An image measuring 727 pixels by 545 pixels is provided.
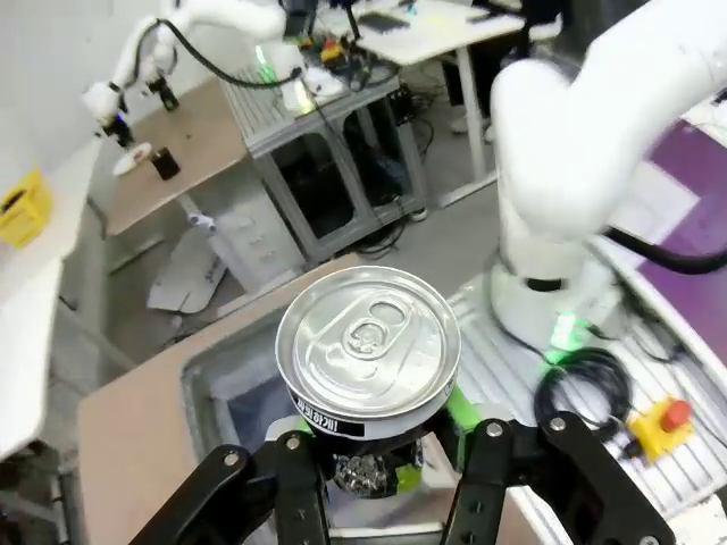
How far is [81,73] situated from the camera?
2038 millimetres

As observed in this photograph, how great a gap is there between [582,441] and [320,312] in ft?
0.286

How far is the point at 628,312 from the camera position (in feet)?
1.912

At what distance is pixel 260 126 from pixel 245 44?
4.371ft

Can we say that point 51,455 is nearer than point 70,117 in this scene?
Yes

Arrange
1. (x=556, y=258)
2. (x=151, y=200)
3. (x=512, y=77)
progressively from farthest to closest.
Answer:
(x=151, y=200), (x=556, y=258), (x=512, y=77)

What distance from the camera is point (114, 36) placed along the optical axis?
2.000 metres

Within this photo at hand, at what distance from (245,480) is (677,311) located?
2.178 ft

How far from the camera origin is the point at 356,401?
0.367 feet

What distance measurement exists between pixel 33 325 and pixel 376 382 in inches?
46.20

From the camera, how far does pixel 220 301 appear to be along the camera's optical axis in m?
2.028

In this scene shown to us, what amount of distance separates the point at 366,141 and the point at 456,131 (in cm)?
74.0

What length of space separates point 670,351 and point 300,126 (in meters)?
1.313

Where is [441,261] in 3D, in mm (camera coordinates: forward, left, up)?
(1758, -333, 74)

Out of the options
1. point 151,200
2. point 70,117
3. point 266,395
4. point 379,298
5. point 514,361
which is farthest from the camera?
point 70,117

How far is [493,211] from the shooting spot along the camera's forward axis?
185.5cm

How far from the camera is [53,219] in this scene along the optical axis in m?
1.408

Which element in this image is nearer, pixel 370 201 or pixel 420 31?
pixel 420 31

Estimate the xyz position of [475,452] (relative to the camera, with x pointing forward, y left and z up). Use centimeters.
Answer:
(10.1, -3.0, -4.6)

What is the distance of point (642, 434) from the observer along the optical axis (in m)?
0.438

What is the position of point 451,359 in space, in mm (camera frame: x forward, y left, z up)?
(119, -26, -24)

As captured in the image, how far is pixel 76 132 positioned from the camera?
2286mm
